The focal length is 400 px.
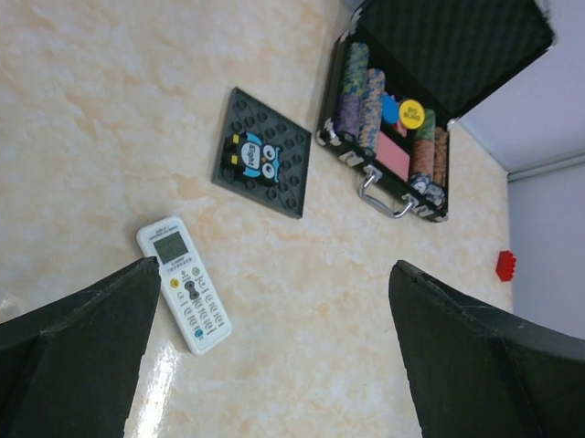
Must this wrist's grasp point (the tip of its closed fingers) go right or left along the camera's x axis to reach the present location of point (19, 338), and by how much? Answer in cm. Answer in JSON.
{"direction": "left", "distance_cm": 4.4}

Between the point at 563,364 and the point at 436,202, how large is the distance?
678 millimetres

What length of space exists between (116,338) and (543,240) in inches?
41.98

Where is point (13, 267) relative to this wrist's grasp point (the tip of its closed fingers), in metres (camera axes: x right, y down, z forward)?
(-0.213, 0.019, 0.149)

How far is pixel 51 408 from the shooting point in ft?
0.25

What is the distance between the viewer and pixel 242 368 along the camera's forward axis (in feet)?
1.36

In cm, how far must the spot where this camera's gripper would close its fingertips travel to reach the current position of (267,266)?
31.9

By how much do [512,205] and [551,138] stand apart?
188 mm

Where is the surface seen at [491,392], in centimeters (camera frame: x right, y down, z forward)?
(3.9, 3.5, 8.0)

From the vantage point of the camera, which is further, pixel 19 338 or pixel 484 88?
pixel 484 88

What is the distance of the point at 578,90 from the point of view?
817 millimetres

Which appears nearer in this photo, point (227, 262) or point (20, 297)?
point (20, 297)

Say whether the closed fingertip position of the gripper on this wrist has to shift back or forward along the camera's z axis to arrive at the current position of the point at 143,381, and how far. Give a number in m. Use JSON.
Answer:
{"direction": "forward", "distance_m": 0.196}

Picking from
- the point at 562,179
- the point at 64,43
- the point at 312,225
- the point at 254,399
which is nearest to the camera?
the point at 64,43

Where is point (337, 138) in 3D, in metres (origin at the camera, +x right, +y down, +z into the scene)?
(0.061, -0.111, 0.545)

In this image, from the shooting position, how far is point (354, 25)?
62.4cm

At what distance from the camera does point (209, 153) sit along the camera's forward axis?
445 mm

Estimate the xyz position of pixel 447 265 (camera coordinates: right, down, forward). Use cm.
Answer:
(28.1, 8.4, 73.6)

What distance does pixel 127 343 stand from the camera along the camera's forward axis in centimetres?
11.6

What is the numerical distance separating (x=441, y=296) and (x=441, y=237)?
67.7 centimetres

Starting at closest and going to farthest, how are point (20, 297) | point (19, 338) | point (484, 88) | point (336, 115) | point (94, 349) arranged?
point (19, 338)
point (94, 349)
point (20, 297)
point (336, 115)
point (484, 88)

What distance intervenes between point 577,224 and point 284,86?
0.78m

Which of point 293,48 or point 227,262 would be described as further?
point 293,48

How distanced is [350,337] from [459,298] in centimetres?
44.7

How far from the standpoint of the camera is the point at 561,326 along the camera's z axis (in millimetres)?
858

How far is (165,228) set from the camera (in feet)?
1.21

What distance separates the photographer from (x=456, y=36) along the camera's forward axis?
0.67 metres
